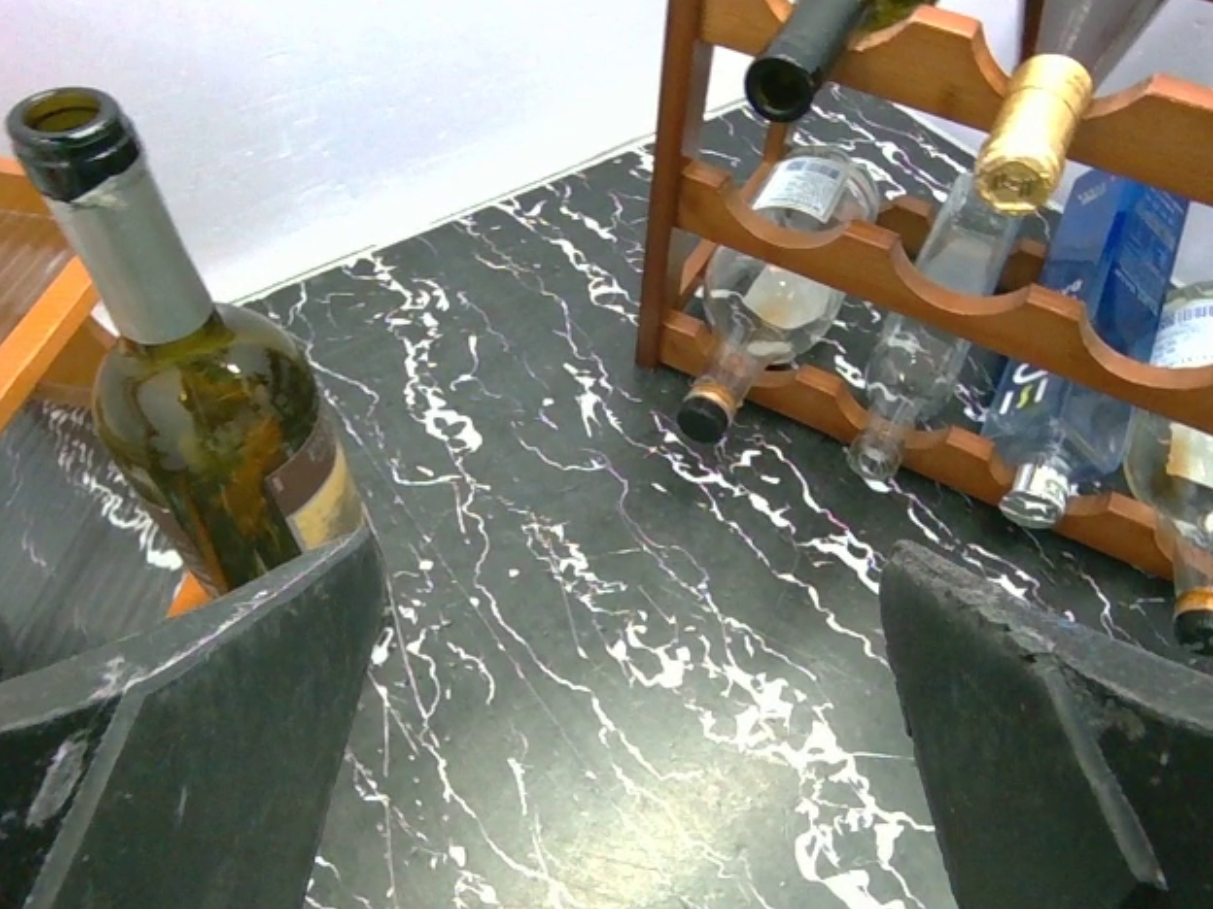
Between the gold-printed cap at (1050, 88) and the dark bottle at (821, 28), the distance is 3.5 inches.
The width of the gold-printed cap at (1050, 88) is 1.0 inches.
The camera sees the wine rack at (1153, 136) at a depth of 12.9 inches.
